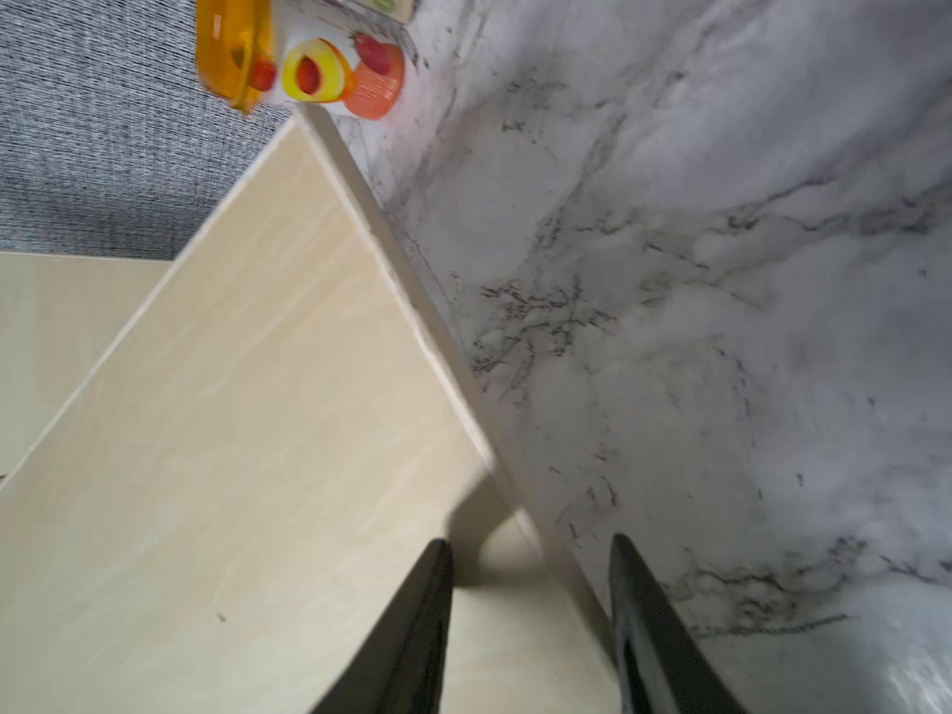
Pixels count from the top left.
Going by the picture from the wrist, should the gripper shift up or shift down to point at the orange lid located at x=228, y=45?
up
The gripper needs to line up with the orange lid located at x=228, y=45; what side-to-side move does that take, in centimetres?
17.8 cm left
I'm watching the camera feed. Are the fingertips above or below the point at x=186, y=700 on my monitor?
above
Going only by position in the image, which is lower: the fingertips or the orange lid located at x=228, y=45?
the fingertips
